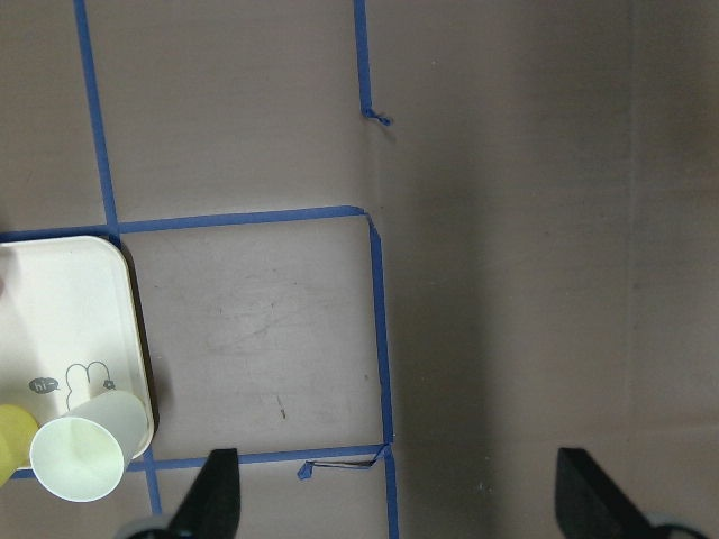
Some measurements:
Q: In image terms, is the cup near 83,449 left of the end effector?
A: Yes.
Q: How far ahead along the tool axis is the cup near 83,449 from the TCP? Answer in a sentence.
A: The remaining forward travel before the fingers are even with the cup near 83,449 is 0.307 metres.
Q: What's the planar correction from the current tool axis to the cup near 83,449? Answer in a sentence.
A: To center the cup near 83,449 on the tool axis, the gripper moves 0.274 metres left and 0.144 metres down.
